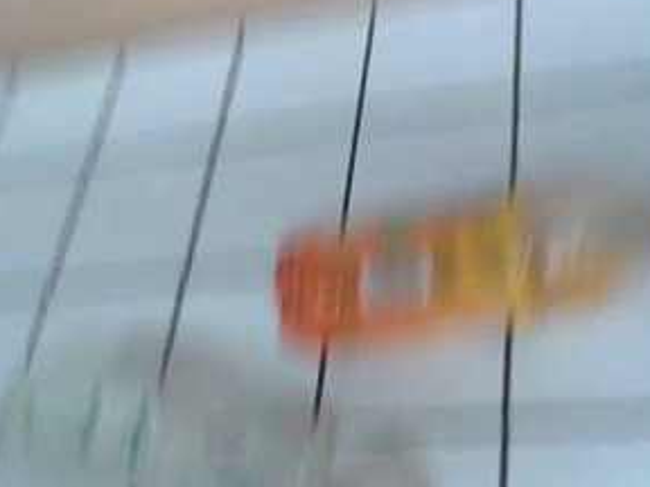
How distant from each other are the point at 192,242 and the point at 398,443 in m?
0.197

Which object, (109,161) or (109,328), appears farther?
(109,161)

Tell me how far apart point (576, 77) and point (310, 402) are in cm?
23.9

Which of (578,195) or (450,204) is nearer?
(578,195)

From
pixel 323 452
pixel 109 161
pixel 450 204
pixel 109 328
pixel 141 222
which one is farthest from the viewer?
pixel 109 161

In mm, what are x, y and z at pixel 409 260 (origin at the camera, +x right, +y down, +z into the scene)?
(40, 8, 415)

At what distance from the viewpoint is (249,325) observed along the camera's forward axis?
1.665 ft

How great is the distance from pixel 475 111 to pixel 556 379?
0.180 m

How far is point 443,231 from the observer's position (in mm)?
416

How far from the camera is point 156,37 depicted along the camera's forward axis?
26.93 inches

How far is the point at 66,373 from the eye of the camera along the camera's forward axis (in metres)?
0.544

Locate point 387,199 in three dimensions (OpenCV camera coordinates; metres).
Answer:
(0.037, -0.025, 0.515)

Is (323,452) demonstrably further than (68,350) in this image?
No

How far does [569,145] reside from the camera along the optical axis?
0.483m

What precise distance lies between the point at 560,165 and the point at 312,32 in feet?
0.722

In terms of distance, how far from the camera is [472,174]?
0.500 m

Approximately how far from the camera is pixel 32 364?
559 mm

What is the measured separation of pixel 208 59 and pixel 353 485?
0.341 m

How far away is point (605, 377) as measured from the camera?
406 mm

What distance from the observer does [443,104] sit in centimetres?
53.6

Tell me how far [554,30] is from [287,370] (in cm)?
25.8

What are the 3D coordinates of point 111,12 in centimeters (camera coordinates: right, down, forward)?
(-16.1, -17.6, 70.5)

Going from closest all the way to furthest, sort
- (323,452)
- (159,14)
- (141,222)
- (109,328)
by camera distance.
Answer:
(323,452) → (109,328) → (141,222) → (159,14)
